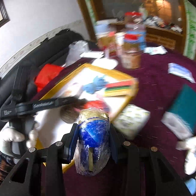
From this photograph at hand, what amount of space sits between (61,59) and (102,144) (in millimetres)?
1220

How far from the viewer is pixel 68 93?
290 millimetres

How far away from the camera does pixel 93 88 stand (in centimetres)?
28.2

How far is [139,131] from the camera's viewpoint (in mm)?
198

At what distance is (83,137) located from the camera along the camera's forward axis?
9.9cm

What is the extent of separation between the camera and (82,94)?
0.300m

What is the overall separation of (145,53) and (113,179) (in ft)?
1.819

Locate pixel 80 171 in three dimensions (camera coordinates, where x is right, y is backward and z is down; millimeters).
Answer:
(-20, -87, 91)

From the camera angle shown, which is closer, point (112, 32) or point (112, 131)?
point (112, 131)

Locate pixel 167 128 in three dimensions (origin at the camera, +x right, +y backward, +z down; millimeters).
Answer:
(180, -181, 75)

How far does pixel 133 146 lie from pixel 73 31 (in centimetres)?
164.1

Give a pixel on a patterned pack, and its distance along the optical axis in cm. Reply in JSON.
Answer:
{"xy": [130, 120], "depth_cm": 19.0}

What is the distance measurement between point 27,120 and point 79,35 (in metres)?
1.523

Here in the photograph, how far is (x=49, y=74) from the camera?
0.776 metres

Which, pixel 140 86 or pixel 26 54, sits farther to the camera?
pixel 26 54

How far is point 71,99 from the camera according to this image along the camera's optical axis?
20.9cm

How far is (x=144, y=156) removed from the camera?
6.1cm

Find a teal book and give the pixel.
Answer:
(185, 105)

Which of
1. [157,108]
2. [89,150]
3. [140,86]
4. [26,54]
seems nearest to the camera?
[89,150]
